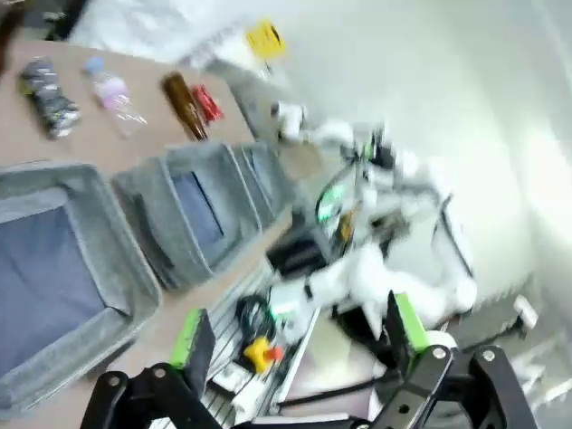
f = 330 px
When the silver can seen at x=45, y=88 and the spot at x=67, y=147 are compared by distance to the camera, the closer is the silver can seen at x=45, y=88.
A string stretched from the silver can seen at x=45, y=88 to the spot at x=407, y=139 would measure 310.1 centimetres.
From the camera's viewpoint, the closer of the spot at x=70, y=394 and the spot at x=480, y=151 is the spot at x=70, y=394.
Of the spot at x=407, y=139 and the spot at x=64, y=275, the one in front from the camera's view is the spot at x=64, y=275.
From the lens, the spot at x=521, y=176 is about 257.7 centimetres away.
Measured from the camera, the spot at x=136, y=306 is 41.0 centimetres away.
